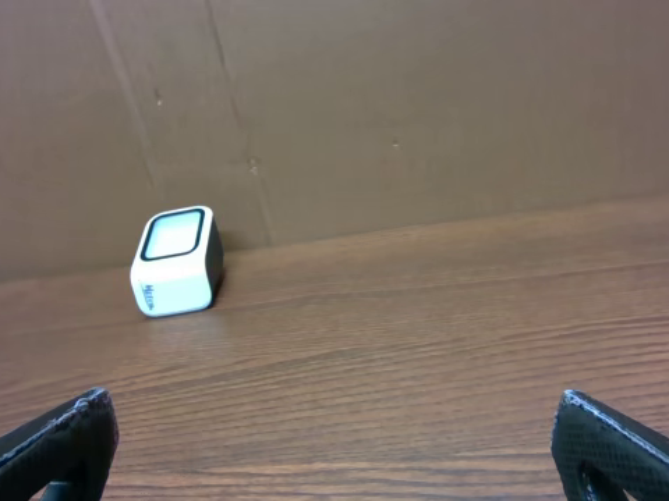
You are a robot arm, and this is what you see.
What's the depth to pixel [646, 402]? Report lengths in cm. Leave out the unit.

30.2

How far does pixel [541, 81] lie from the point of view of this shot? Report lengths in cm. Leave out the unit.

53.9

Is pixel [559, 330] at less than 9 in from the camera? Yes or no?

No

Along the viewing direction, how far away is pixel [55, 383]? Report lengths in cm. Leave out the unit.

44.7

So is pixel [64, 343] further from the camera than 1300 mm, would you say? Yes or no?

No

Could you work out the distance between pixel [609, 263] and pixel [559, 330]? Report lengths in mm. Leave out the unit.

130

